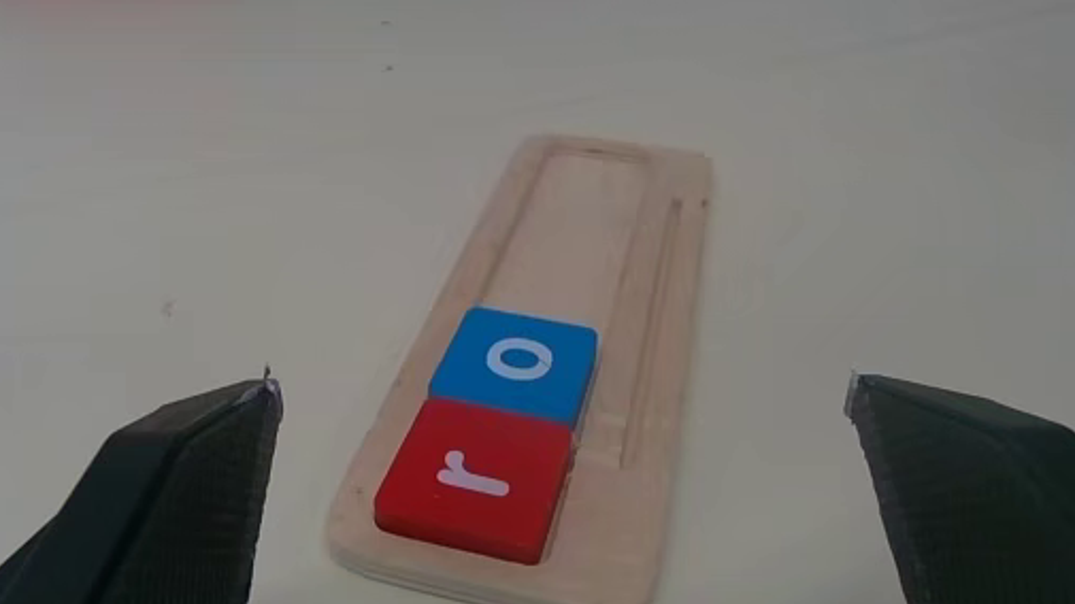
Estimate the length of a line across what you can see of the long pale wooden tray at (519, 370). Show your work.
Physical size ≈ 6.0 cm
Opposite edges: (409, 352), (684, 398)
Size in pixels = √((684 - 409)² + (398 - 352)²) = 279 px
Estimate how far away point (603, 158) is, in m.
0.262
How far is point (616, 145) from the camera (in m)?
0.266
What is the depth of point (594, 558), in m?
0.145
